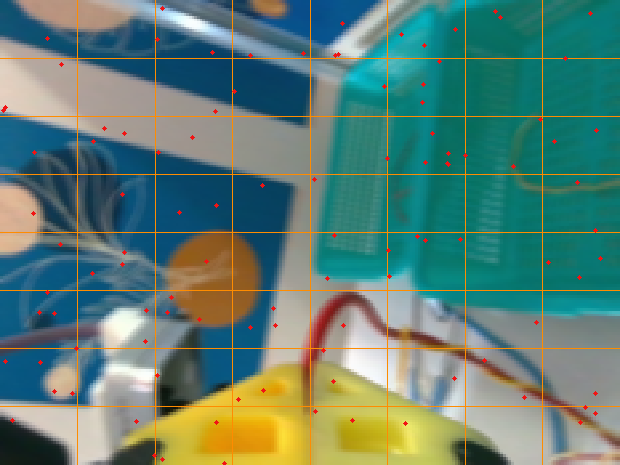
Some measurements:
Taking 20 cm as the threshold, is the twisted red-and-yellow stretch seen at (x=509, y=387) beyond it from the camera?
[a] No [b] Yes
[b] Yes

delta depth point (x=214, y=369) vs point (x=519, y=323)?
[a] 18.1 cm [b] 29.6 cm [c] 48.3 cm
[b] 29.6 cm

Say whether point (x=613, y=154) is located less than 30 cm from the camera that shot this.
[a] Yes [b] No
[b] No

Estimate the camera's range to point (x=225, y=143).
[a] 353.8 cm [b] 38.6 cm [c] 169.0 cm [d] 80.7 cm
[d] 80.7 cm

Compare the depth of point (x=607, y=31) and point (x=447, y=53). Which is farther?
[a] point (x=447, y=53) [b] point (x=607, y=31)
[a] point (x=447, y=53)

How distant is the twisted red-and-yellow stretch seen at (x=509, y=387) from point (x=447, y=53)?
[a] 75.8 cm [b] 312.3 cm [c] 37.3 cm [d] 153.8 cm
[c] 37.3 cm

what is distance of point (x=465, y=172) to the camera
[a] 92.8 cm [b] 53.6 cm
[b] 53.6 cm

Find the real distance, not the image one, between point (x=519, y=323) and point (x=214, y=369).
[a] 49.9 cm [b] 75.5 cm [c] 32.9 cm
[a] 49.9 cm

